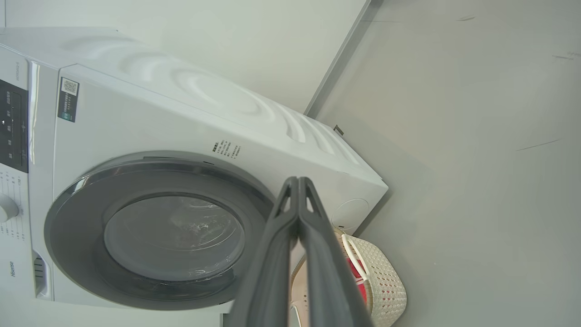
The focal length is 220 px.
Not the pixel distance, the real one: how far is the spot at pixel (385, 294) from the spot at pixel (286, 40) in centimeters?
84 centimetres.
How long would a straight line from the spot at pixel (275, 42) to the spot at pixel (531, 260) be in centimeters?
88 centimetres.
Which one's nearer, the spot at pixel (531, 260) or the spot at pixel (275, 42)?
The spot at pixel (531, 260).
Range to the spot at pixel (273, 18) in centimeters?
78 centimetres.
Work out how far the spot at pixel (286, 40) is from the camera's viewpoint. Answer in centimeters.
83 centimetres.
